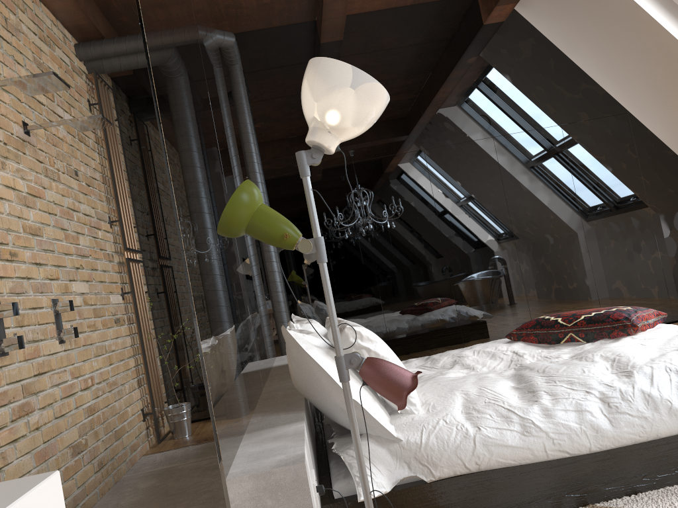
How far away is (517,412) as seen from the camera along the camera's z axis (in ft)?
6.95

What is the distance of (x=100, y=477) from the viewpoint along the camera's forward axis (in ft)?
11.1

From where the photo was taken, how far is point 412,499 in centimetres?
202

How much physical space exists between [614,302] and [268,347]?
3427 millimetres

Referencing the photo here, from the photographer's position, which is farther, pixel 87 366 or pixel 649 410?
pixel 87 366

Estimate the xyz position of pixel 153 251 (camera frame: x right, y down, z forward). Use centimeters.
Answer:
(-164, -2, 519)

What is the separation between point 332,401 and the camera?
211 centimetres

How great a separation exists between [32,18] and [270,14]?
207cm

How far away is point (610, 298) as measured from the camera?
17.8 ft

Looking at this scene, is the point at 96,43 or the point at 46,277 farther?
the point at 96,43

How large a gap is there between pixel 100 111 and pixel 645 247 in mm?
4883

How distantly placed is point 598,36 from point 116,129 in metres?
4.14

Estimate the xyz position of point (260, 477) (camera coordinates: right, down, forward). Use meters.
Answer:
(-0.20, 0.57, 1.51)

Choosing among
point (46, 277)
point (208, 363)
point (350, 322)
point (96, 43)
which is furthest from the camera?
point (96, 43)

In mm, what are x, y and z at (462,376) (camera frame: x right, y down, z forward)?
(594, 588, 2826)

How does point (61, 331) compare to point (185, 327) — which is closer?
point (61, 331)

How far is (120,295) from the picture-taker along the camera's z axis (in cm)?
439

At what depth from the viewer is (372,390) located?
2.26 metres

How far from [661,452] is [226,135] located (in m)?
2.79

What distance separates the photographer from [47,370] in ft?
9.70

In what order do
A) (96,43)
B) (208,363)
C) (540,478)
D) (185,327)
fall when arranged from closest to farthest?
(208,363) → (540,478) → (96,43) → (185,327)

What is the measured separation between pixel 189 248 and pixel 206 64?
6.25ft

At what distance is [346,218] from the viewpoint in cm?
531
